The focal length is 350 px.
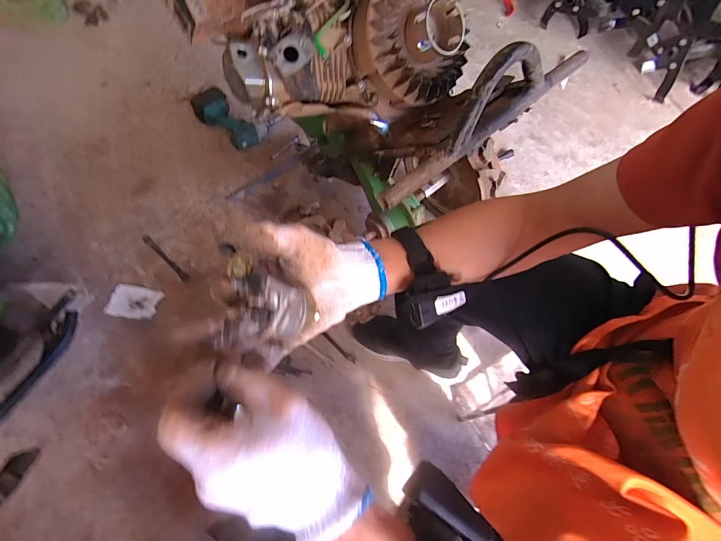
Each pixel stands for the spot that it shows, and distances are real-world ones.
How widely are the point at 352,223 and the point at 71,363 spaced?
2.643 ft

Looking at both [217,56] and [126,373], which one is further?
[217,56]

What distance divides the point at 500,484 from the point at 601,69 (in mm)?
1746

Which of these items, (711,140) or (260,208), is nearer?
(711,140)

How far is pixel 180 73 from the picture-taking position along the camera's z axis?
4.586ft

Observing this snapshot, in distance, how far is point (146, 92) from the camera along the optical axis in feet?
4.38

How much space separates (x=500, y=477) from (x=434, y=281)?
297 mm

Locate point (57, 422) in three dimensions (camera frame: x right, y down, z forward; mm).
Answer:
(-677, 339, 780)

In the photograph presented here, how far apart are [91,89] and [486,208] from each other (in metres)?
1.59

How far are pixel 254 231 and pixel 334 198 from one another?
860 mm

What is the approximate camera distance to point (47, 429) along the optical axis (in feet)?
2.54

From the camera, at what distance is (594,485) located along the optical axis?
39.7 cm

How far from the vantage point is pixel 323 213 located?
109.0 centimetres

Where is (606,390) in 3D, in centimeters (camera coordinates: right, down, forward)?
(31.0, 15.1, 43.9)

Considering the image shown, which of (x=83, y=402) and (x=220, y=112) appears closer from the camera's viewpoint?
(x=83, y=402)

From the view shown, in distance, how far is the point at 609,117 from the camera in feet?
4.39

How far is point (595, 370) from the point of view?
447 mm

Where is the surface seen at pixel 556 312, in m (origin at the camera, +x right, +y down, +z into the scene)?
(0.278, 0.060, 0.495)

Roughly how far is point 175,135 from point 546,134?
134.5 cm

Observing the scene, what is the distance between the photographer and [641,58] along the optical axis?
4.903 feet

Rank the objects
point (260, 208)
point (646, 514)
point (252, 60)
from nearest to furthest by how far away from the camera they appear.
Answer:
point (646, 514)
point (252, 60)
point (260, 208)

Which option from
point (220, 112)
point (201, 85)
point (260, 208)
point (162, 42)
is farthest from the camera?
point (162, 42)

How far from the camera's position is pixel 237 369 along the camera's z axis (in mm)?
276
